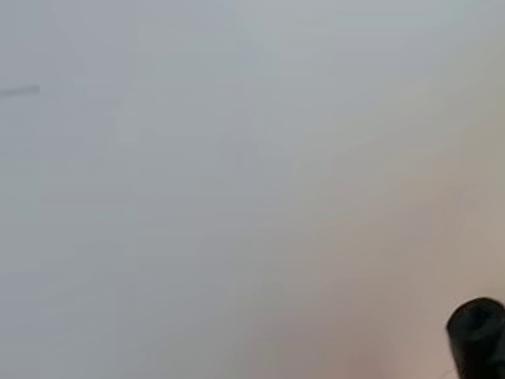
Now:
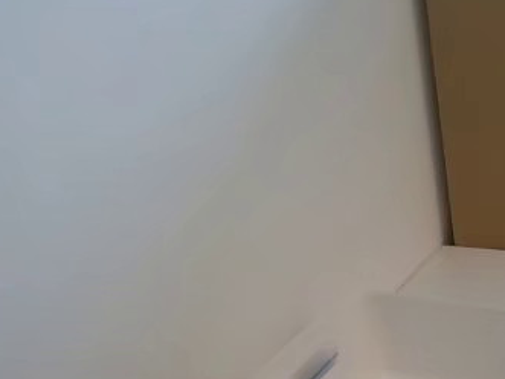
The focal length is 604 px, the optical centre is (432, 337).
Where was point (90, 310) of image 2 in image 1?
[390, 166]
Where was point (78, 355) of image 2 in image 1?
[375, 205]
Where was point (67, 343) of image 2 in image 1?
[369, 192]
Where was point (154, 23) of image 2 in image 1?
out of view
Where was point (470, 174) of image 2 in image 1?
out of view
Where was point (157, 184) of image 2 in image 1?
[461, 51]
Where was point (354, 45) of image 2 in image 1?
out of view
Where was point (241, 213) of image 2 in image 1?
out of view
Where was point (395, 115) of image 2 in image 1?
out of view
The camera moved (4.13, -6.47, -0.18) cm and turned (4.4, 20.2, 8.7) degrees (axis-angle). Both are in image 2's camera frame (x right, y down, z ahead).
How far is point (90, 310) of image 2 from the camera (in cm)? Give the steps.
Match in image 1: (390, 166)
Lens distortion: small
With the camera's turn undone = (390, 166) rotated by (-4.4, -20.2, -8.7) degrees = (139, 227)
Shift in y = 227 - 310 = -83 px
Pixels from centre = 227 - 337 = -110 px
Depth = (focal length * move down - pixels from centre * move ahead) / shift = (604 * (-6.47) - (-110) * (-0.18)) / (-83) = (-3907.88 - 19.8) / (-83) = -3927.68 / (-83) = 47.3 cm
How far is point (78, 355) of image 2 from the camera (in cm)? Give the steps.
Match in image 1: (375, 205)
Lens distortion: small
With the camera's turn undone = (375, 205) rotated by (-4.4, -20.2, -8.7) degrees = (127, 270)
Shift in y = 270 - 355 = -85 px
Pixels from centre = 270 - 337 = -67 px
Depth = (focal length * move down - pixels from centre * move ahead) / shift = (604 * (-6.47) - (-67) * (-0.18)) / (-85) = (-3907.88 - 12.06) / (-85) = -3919.94 / (-85) = 46.1 cm
